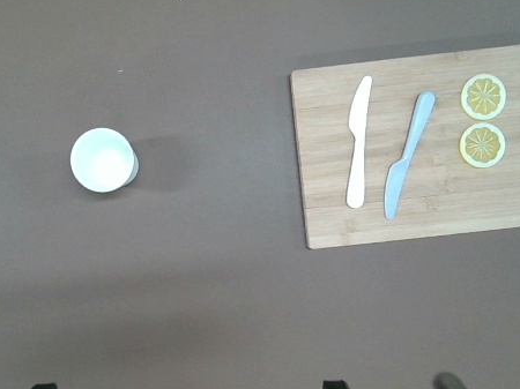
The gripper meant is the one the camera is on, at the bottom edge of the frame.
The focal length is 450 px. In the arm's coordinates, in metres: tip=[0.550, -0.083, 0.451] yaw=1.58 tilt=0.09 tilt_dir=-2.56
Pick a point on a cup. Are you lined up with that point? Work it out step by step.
Cup: pixel (105, 165)
Spot straight below the gripper: (225, 256)
Gap right in the image ~ -0.150 m
Gap up in the image ~ 0.122 m
Image right, in the arm's axes = (cos(yaw), sin(yaw)) = (cos(1.58), sin(1.58)) = (-0.009, 1.000)
Image up, in the arm's axes = (-sin(yaw), cos(yaw)) = (-1.000, -0.009)
Move = gap right * image right + gap up * image up = -0.150 * (-0.009, 1.000) + 0.122 * (-1.000, -0.009) = (-0.121, -0.151) m
New position = tip + move = (0.550, -0.083) + (-0.121, -0.151) = (0.429, -0.234) m
Distance to move = sqrt((-0.121)**2 + (-0.151)**2) = 0.193 m
Lined up (within 0.02 m)? 0.193 >= 0.02, so no
